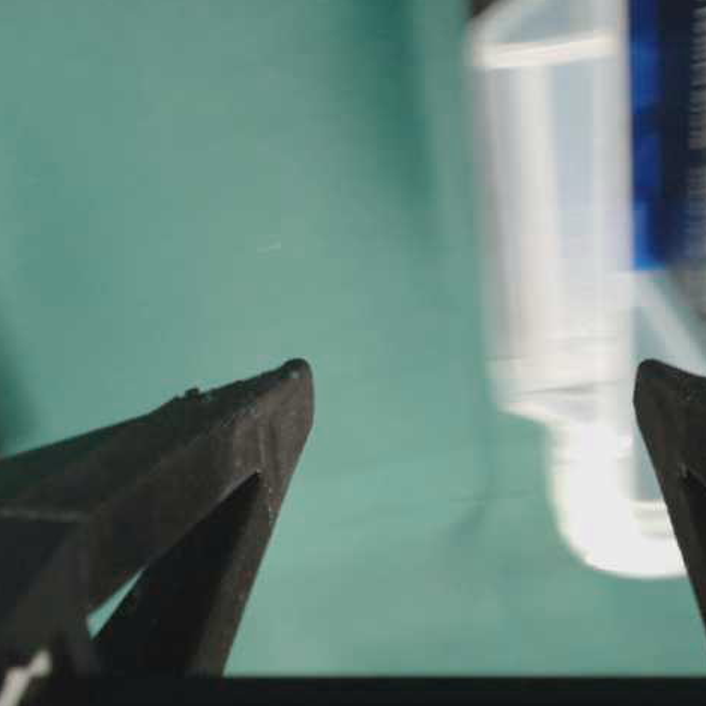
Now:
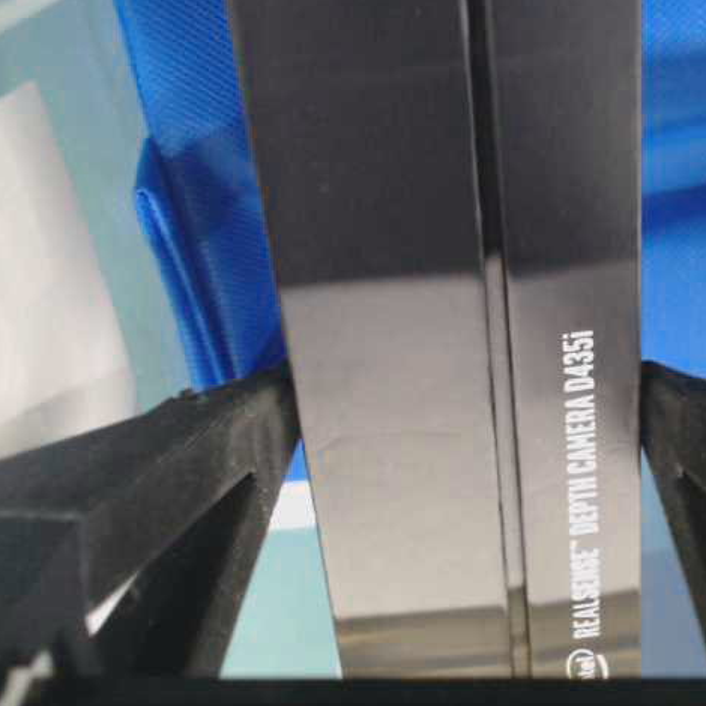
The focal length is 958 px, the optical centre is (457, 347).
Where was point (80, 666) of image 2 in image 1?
on the gripper
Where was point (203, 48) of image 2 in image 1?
out of view
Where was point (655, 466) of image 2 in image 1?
on the gripper
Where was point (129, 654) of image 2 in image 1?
on the gripper
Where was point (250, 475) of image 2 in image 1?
on the gripper
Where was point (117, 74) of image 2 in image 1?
out of view
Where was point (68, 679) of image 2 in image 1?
on the gripper
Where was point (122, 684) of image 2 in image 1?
on the gripper
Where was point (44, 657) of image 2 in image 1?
on the gripper
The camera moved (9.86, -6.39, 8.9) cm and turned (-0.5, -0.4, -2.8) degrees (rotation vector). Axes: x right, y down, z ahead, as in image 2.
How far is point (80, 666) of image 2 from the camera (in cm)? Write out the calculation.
Same point in image 1: it moves with the camera, so can't triangulate
Depth by eye ≈ 9.3 cm
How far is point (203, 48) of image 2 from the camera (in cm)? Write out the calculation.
Same point in image 1: out of view, so can't triangulate
Depth by eye ≈ 19.3 cm
